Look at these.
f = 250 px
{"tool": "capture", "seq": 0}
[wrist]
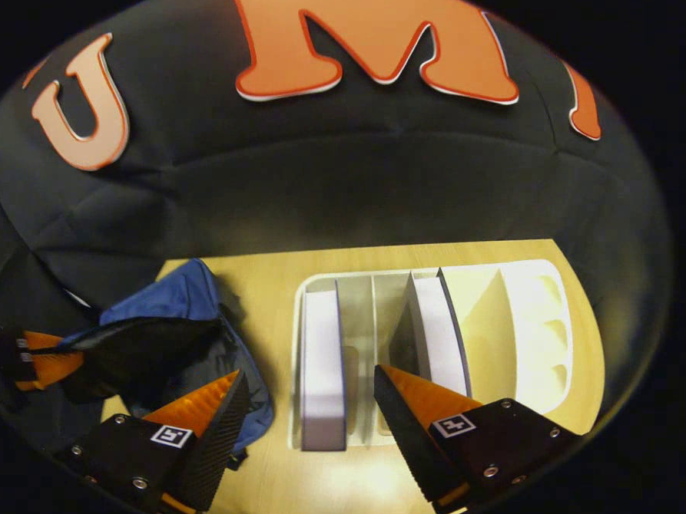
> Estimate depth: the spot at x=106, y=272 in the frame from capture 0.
16.1 inches
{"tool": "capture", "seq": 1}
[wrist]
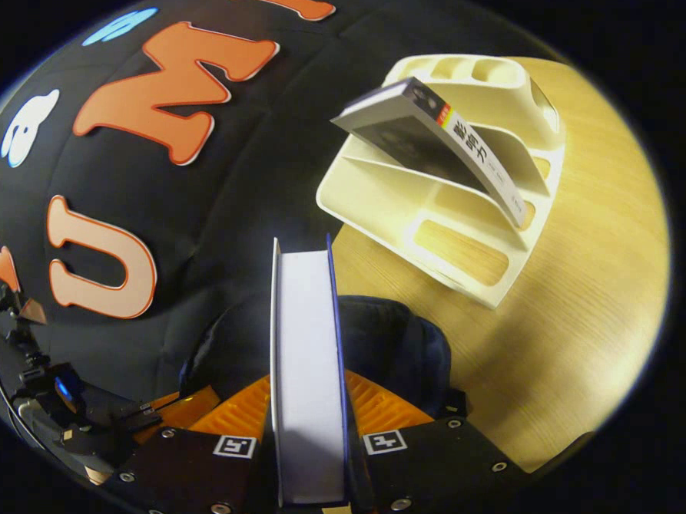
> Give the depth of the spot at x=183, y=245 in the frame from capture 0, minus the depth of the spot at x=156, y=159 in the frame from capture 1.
5.4 inches
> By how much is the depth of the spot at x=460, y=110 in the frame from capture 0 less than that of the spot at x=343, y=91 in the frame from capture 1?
8.1 inches
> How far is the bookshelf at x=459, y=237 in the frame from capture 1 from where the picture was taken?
12.9 inches
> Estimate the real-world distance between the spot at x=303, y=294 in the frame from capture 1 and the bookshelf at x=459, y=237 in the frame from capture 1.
11.0 inches
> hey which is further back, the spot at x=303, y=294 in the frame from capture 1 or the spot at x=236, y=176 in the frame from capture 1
the spot at x=236, y=176 in the frame from capture 1
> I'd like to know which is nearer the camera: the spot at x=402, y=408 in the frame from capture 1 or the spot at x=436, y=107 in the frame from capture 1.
the spot at x=402, y=408 in the frame from capture 1
